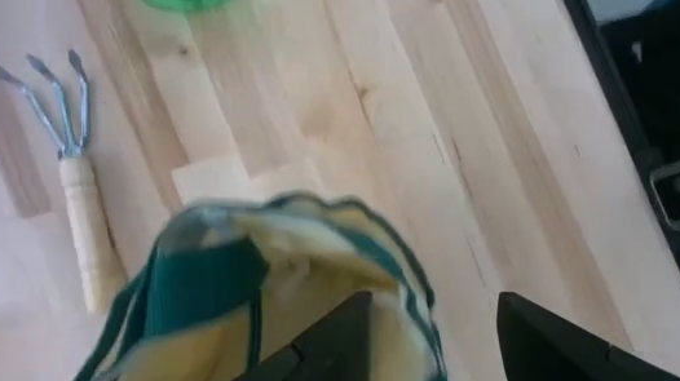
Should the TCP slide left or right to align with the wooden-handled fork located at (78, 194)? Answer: From what I can see, left.
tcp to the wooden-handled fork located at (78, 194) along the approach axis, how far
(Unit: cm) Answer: 14.1 cm along the approach axis.
